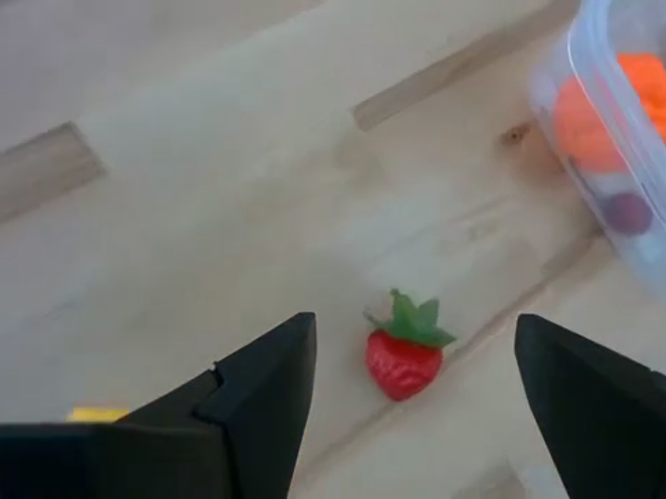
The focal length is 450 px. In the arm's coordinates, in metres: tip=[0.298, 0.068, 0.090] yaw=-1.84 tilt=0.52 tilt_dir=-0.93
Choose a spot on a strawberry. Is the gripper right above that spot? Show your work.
Strawberry: at (405, 358)
Going straight down, the gripper lands at: (333, 309)
Error right in the picture ~ 0.023 m
Error up in the picture ~ -0.018 m
Picture right, in the arm's axes = (cos(yaw), sin(yaw)) = (cos(-1.84), sin(-1.84)) = (-0.266, -0.964)
Picture up, in the arm's axes = (-sin(yaw), cos(yaw)) = (0.964, -0.266)
Move = error right * picture right + error up * picture up = 0.023 * (-0.266, -0.964) + (-0.018) * (0.964, -0.266) = (-0.023, -0.017) m
New position = tip + move = (0.298, 0.068) + (-0.023, -0.017) = (0.275, 0.051) m
Distance to move = sqrt((-0.023)**2 + (-0.017)**2) = 0.029 m
Lined up (within 0.02 m)? 0.029 >= 0.02, so no
